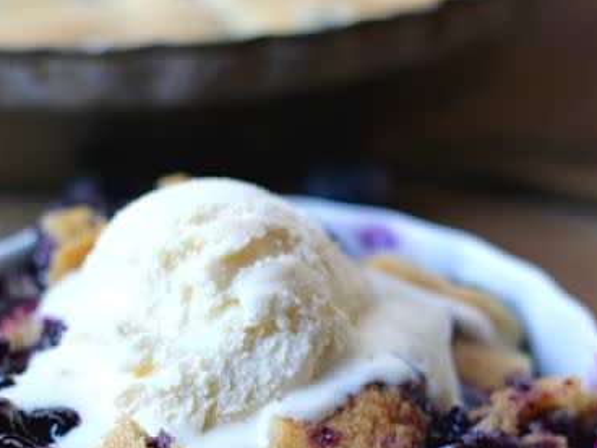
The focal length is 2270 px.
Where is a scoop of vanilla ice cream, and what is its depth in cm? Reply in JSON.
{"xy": [213, 302], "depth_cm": 36.0}
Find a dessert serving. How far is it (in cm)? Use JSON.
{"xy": [236, 393], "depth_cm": 35.6}
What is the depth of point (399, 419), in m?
0.36
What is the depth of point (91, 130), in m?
0.47
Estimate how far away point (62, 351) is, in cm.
37.3
